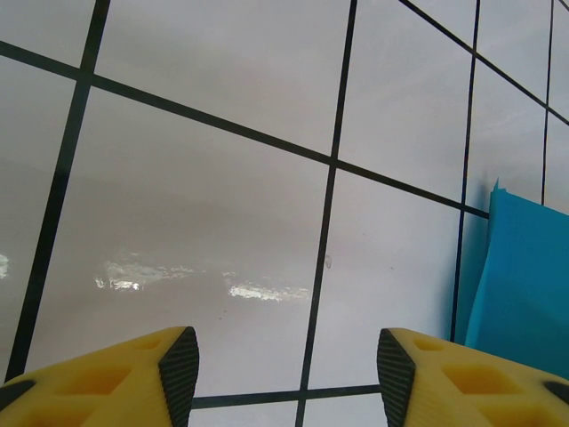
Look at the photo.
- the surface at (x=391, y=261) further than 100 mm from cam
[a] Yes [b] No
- a
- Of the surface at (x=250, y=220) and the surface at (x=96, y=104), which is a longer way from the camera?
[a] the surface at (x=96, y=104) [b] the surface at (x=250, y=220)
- b
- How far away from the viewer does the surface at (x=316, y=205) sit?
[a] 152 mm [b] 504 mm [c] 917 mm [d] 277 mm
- a
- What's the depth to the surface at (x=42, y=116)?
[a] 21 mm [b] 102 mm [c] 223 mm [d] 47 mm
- b
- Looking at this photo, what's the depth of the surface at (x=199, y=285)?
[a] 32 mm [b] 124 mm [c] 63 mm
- b
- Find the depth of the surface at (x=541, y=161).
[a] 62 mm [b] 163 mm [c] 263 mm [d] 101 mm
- c
